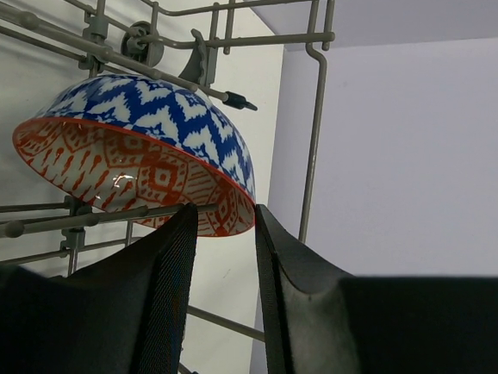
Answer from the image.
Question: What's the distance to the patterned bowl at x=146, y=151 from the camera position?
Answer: 20.6 centimetres.

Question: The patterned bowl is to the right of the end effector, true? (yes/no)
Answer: No.

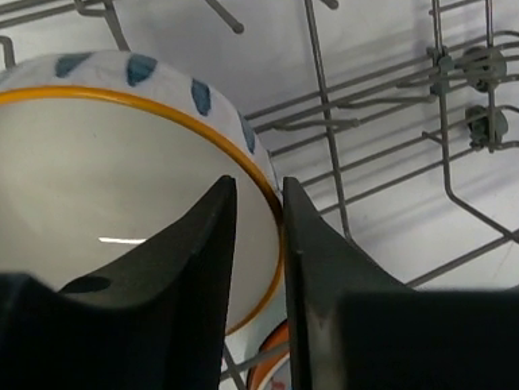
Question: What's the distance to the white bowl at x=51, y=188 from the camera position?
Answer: 18.3 centimetres.

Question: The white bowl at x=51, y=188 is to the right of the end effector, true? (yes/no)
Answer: No.

